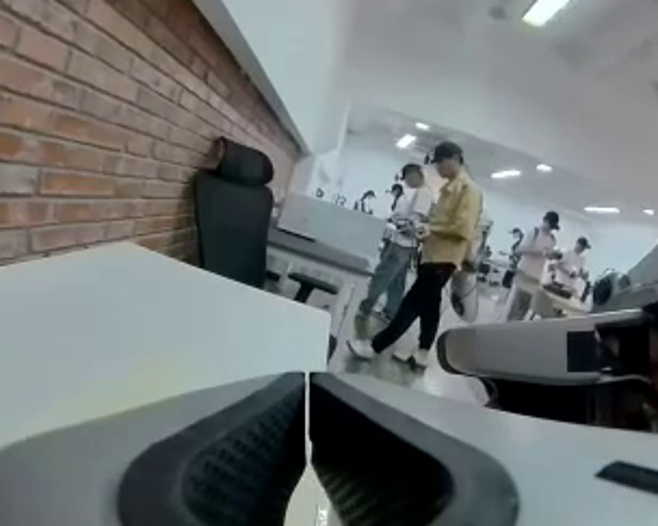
(1) Compute the depth of the surface at (382,167) in camera coordinates. Measure in cm. A rough figure will do. Say it as you would aloud.
Solution: Four hundred nine centimetres.
(2) Distance, the surface at (193,66) to the surface at (382,167)? Measure in cm. A rough figure will do. Say it as you would aloud.
Solution: Three hundred fifty centimetres.
(3) What's the distance from my viewpoint to the surface at (193,66)? Measure in cm. A rough figure will do. Say it as you would aloud.
Solution: Eighty-four centimetres.
